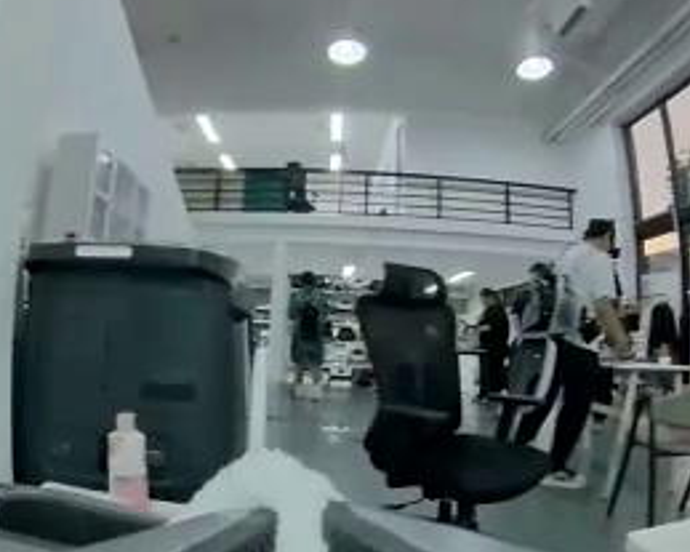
Input: Compute the depth of the point at (238, 33) in camera coordinates. A rough figure will do. Write numbers in words.
Output: Five hundred sixty-four centimetres
Input: Depth check: which is nearer the camera, the point at (638, 478) or the point at (414, 180)?
Output: The point at (638, 478)
Input: how far away is the point at (115, 22) from the point at (238, 33)
A rough figure will do. Write numbers in words.
Output: Three hundred seventy centimetres
